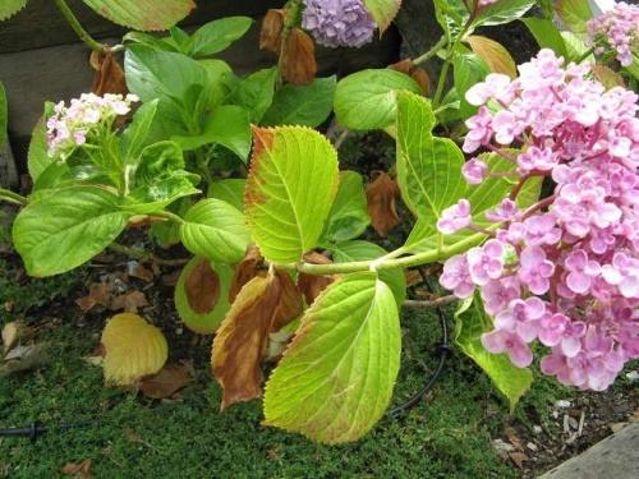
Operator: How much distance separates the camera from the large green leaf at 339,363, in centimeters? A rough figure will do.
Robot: About 90 centimeters
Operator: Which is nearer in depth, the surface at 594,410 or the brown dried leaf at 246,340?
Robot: The brown dried leaf at 246,340
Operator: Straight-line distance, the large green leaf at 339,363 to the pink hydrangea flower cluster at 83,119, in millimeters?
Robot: About 298 millimeters
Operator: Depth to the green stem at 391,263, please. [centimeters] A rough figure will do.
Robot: About 95 centimeters
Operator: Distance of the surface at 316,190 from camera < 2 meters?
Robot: Yes
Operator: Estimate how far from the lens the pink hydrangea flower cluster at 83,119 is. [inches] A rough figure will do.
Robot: About 39 inches
